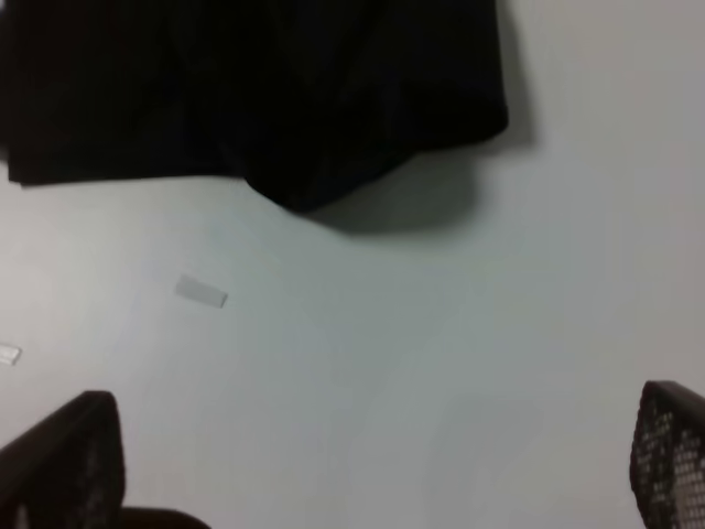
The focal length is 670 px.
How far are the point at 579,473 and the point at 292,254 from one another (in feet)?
0.649

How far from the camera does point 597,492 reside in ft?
1.173

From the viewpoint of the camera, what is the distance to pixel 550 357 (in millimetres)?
373

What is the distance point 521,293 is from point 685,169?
0.395 ft

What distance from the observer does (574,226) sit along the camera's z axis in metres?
0.387

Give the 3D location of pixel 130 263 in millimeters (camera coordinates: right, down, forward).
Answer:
(-132, -1, 396)

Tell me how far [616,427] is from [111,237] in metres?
0.305

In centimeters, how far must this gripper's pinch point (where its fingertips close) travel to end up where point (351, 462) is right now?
25.8

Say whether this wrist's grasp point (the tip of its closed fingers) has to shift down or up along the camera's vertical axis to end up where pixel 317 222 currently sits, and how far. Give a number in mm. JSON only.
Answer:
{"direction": "up", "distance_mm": 55}

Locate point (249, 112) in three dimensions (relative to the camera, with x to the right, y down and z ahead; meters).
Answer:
(-0.059, -0.085, 0.377)

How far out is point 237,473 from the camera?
1.209 feet

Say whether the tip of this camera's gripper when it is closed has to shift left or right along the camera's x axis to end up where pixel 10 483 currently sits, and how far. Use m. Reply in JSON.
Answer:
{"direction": "left", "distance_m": 0.049}

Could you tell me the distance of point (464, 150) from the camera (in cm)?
40.0

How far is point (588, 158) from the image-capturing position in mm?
395

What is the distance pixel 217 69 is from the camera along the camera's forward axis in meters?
0.381

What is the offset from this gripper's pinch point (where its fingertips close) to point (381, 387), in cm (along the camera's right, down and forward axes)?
(1.2, 3.8, 25.4)

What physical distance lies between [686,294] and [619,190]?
0.069m

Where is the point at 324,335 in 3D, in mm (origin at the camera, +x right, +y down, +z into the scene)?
(-17, 40, 382)

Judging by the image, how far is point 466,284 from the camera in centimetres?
38.4

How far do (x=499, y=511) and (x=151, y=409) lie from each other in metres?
0.198

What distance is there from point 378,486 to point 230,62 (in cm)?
24.8

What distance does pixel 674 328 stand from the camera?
373 mm
